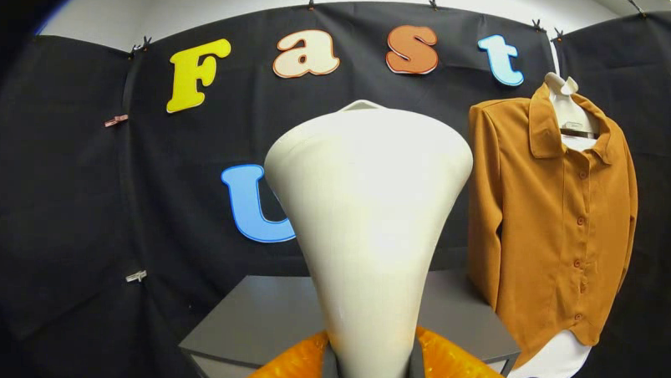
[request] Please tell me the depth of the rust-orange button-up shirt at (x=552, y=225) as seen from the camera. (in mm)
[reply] 365mm
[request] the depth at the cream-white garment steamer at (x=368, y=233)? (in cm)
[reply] 9.8cm
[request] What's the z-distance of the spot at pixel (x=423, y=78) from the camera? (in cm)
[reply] 91.8cm
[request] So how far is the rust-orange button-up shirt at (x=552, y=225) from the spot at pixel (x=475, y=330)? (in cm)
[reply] 25.2cm
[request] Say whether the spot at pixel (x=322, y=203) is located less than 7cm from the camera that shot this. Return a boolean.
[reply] false
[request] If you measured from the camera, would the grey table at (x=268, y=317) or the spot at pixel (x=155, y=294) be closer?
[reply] the grey table at (x=268, y=317)
